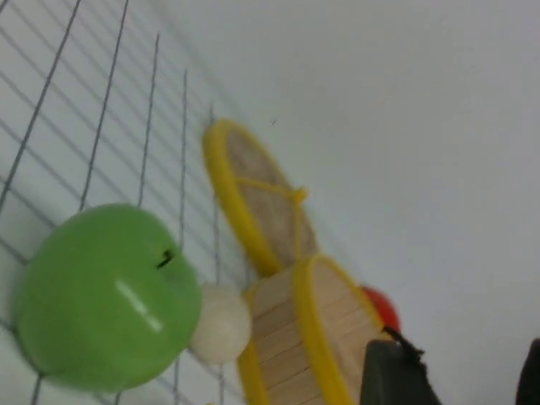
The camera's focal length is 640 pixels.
is the camera less than 0.6 m away from the spot at <128, 367> -> Yes
Which of the two, the spot at <372, 119> or the spot at <148, 89>, is further from the camera? -> The spot at <372, 119>
Tell me the distance from the camera to the spot at <120, 240>. -> 0.261 m
Where along the depth axis is the spot at <410, 112>, counting from the camera? -> 0.816 m
